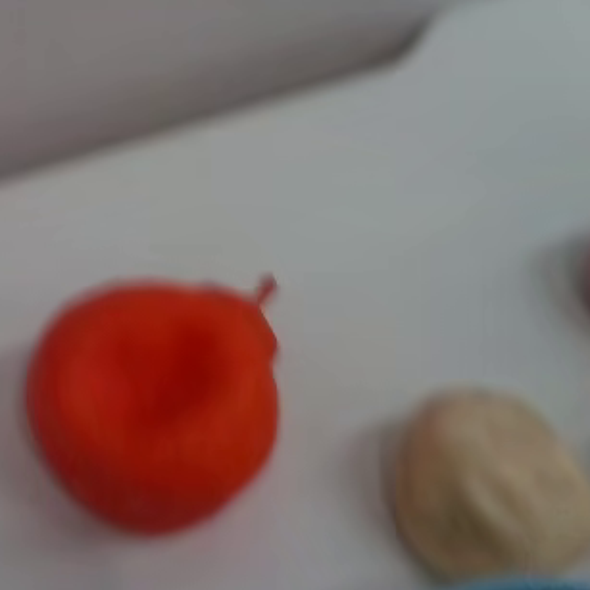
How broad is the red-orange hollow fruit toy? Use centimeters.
7.8
